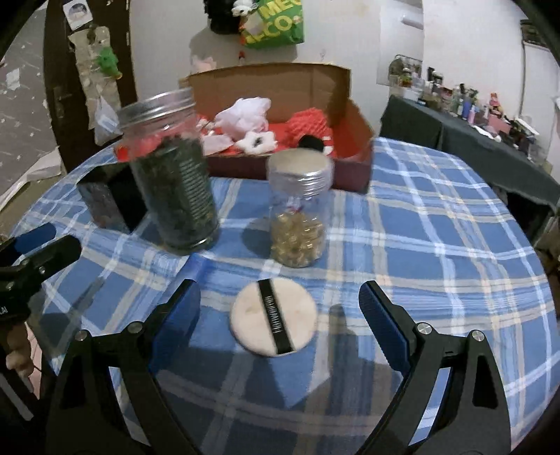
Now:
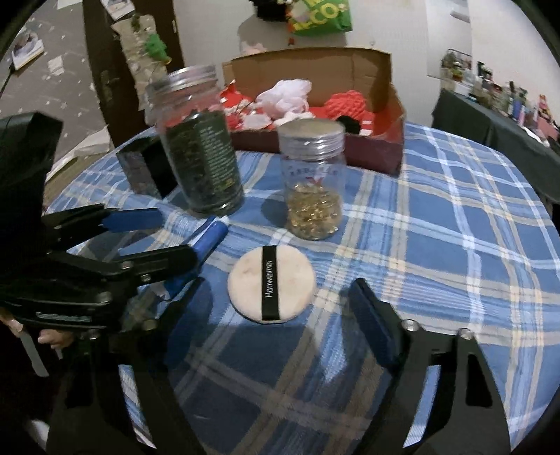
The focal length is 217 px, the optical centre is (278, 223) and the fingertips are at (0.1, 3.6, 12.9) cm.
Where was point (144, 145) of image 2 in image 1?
[107, 174]
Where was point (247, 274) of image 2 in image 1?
[250, 312]
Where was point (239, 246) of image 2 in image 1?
[230, 282]
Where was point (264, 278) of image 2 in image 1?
[268, 314]
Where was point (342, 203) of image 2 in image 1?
[326, 230]
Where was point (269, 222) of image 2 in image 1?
[253, 254]
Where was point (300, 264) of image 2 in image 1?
[299, 294]
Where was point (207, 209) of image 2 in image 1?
[187, 246]
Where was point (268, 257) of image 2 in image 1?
[266, 292]
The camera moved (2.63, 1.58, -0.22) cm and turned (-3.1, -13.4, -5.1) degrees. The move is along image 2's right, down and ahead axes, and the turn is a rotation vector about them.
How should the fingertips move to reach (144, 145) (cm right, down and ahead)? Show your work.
Match in image 1: (107, 174)
Lens distortion: too large to triangulate
Estimated depth ≈ 19.5 cm
Right of the camera ≈ -14.9 cm
Down from the camera ≈ -8.6 cm
Offset = (right, down, depth) − fingertips = (-14.9, -8.6, 19.5) − (0.1, 3.6, 12.9) = (-15.0, -12.2, 6.6) cm
Between the fingers? no
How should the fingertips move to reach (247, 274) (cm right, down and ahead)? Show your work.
Match in image 1: (250, 312)
Lens distortion: small
Corrected for the turn = (250, 312) rotated by (3.1, 13.4, 5.1) degrees = (294, 297)
Shift in x = 294 − 247 = 47 px
Pixels from centre = 294 − 278 = 16 px
Depth = (focal length × move right − pixels from centre × move ahead) ÷ shift = (217 × 2.63 − 16 × (-0.22)) ÷ 47 = (570.71 − (-3.52)) ÷ 47 = 574.23 ÷ 47 = 12.2 cm
Right of the camera = (x − centre x) × depth ÷ focal length = (247 − 278) × 12.2 ÷ 217 = -1.7 cm
Down from the camera = (y − centre y) × depth ÷ focal length = (274 − 223) × 12.2 ÷ 217 = 2.9 cm
Offset = (right, down, depth) − fingertips = (-1.7, 2.9, 12.2) − (0.1, 3.6, 12.9) = (-1.8, -0.7, -0.7) cm
Between the fingers? yes
